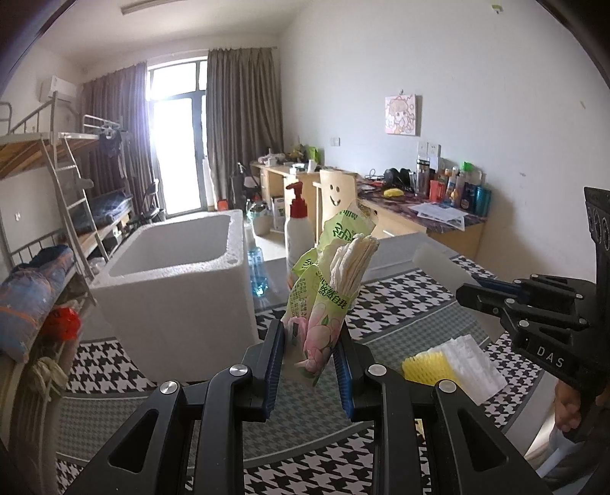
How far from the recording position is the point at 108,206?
2182 millimetres

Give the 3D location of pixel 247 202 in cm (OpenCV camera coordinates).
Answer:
(-76.0, -80.3, 285.5)

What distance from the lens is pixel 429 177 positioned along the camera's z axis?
1.119 m

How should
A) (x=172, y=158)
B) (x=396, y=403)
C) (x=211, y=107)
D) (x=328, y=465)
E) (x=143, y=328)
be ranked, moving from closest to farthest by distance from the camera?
(x=396, y=403) < (x=328, y=465) < (x=143, y=328) < (x=211, y=107) < (x=172, y=158)

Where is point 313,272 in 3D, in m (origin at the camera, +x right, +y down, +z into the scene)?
(0.003, 0.004, 0.111)

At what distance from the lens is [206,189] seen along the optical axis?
3406 millimetres

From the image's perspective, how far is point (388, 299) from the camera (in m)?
0.406

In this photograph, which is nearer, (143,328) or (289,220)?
(143,328)

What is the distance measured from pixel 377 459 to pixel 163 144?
4036mm

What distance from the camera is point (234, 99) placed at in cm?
279.7

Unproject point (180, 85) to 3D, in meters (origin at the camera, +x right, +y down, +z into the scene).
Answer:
(-1.965, -2.814, 2.444)

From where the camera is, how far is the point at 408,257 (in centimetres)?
54.6

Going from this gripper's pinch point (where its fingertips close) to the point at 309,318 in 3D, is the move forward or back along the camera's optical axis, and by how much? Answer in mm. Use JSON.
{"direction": "back", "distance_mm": 27}

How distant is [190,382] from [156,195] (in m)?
3.397

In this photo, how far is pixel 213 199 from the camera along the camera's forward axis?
3.474 metres

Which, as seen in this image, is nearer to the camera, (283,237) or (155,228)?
(155,228)

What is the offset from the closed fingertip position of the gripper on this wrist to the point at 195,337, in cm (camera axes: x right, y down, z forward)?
(-11.6, 4.1, 8.6)

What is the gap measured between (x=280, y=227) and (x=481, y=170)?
6.962 feet

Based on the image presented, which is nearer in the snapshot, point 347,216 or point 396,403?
point 396,403

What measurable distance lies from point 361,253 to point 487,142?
1315 millimetres

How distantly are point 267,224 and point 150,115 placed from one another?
2.624 meters

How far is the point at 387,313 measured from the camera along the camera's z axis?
1.219 feet

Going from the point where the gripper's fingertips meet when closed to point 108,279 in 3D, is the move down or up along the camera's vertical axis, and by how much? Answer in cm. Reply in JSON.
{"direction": "up", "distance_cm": 2.1}

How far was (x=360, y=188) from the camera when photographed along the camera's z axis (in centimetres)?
125.4

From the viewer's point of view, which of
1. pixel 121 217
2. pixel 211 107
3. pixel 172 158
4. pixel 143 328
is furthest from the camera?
pixel 172 158

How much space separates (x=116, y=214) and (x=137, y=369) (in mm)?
2994

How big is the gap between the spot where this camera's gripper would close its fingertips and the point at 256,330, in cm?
13.8
